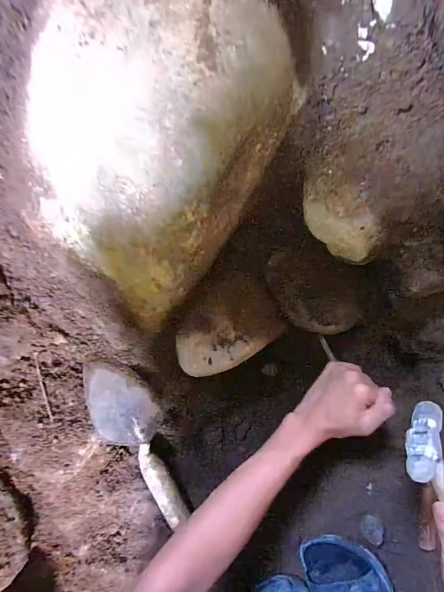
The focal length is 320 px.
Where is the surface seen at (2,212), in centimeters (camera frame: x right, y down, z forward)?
(-25.3, -8.3, 44.7)

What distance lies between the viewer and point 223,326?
0.431 metres

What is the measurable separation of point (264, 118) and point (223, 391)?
38.3 centimetres

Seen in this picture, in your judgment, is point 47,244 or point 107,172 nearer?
point 107,172

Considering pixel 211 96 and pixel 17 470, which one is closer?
pixel 211 96

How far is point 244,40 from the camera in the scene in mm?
297

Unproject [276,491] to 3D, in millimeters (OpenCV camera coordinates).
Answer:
(62, 224, 321)

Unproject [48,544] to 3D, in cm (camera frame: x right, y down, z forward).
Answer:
(-25.1, 36.5, 42.8)

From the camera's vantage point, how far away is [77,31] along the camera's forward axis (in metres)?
0.322

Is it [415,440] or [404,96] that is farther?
[404,96]

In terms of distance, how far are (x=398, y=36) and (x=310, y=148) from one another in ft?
0.412

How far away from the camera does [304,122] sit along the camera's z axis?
40.0 cm

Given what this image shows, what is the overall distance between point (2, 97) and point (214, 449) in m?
0.501

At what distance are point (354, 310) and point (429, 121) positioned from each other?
8.96 inches

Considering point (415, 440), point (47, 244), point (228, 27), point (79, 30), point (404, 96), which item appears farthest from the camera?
point (47, 244)

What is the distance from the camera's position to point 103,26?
12.25 inches

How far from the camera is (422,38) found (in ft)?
1.207

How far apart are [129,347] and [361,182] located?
0.353 m

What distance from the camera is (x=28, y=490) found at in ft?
1.305

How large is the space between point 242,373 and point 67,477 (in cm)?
30.0

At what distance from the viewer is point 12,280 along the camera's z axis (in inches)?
17.91

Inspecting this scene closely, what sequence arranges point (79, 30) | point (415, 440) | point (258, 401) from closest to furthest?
point (415, 440) < point (79, 30) < point (258, 401)

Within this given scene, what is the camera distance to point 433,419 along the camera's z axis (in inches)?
9.86
